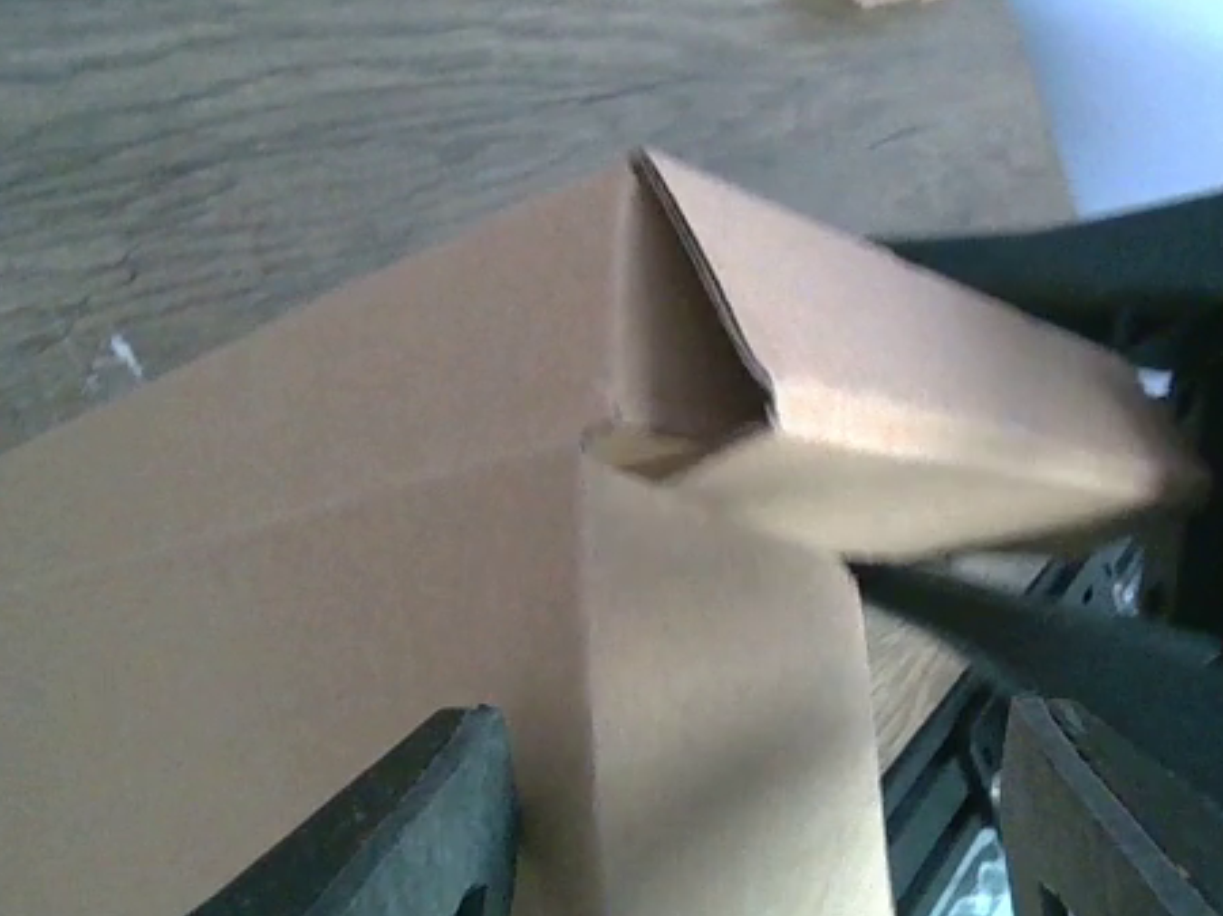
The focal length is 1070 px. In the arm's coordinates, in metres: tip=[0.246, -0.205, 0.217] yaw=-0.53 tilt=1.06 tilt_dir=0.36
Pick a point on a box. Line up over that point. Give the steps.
Box: at (686, 748)
Spot straight below the gripper: (664, 762)
Offset right in the image: about 0.005 m
Offset up in the image: about 0.001 m
Image right, in the arm's axes = (cos(yaw), sin(yaw)) = (cos(-0.53), sin(-0.53)) = (0.863, -0.506)
Image up, in the arm's axes = (-sin(yaw), cos(yaw)) = (0.506, 0.863)
Move = offset right * image right + offset up * image up = 0.005 * (0.863, -0.506) + 0.001 * (0.506, 0.863) = (0.005, -0.002) m
Target = tip + move = (0.246, -0.205) + (0.005, -0.002) = (0.251, -0.207) m
Distance to move = sqrt(0.005^2 + (-0.002)^2) = 0.005 m
Lined up before the move (within 0.02 m)? 0.005 < 0.02, so yes
